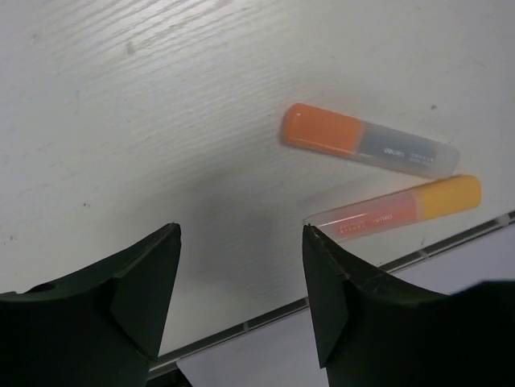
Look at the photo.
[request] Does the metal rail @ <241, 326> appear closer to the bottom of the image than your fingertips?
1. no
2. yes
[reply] 2.
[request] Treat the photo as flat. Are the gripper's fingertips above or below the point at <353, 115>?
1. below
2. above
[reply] 1.
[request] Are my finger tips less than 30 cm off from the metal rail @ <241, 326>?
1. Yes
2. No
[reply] 1.
